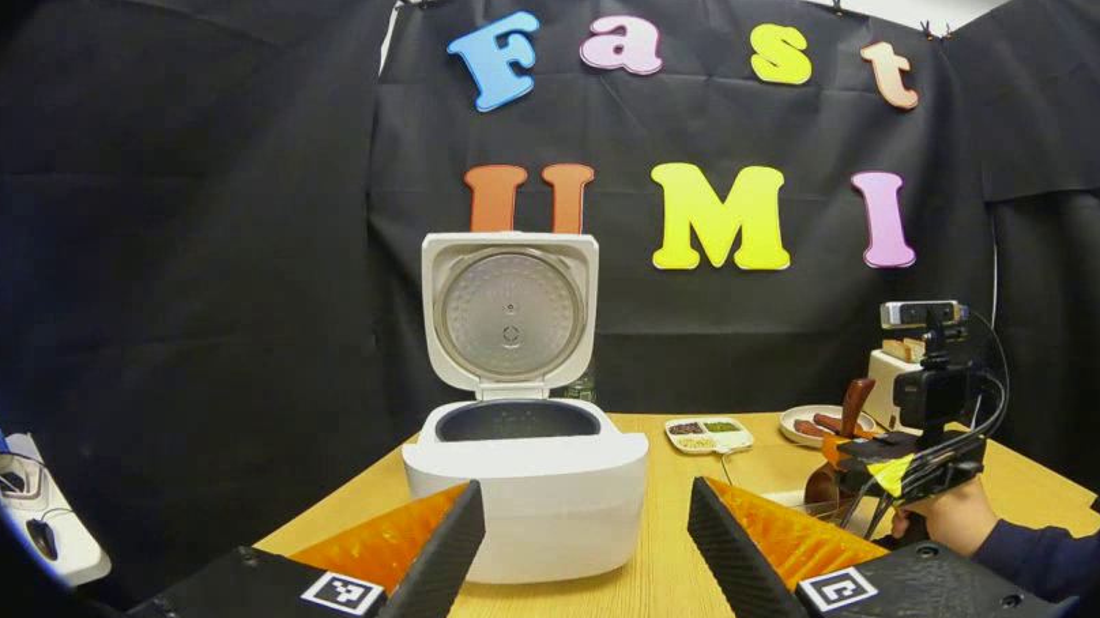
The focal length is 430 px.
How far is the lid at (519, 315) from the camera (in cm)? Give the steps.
Actual span ~ 21.7 cm
Opposite edges: (425, 315), (592, 315)
Span in pixels = 592 - 425 = 167 px
Depth = focal length * actual span / span in pixels = 430 * 21.7 / 167 = 55.9 cm
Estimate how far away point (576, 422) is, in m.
0.509
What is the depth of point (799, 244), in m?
0.945
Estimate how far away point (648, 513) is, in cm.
47.9
